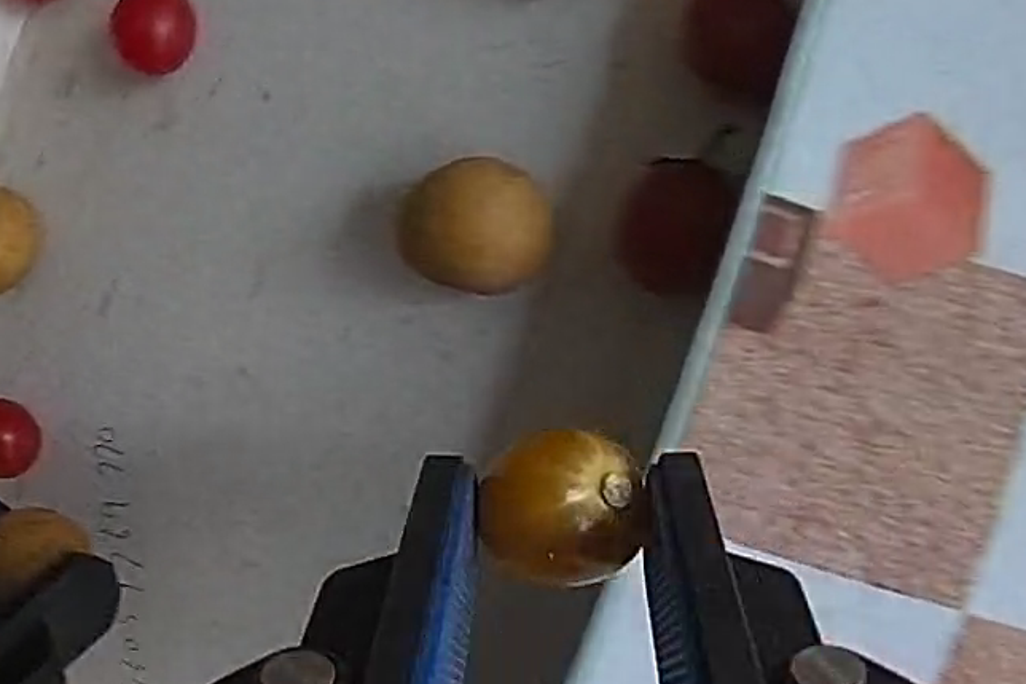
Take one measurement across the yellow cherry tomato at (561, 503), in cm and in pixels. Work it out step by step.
Actual size: about 2.0 cm
Edge pixels: (561, 429), (561, 589)
Size in pixels = 589 - 429 = 160 px
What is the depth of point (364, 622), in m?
0.088
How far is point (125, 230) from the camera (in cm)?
22.0
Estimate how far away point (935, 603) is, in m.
0.167
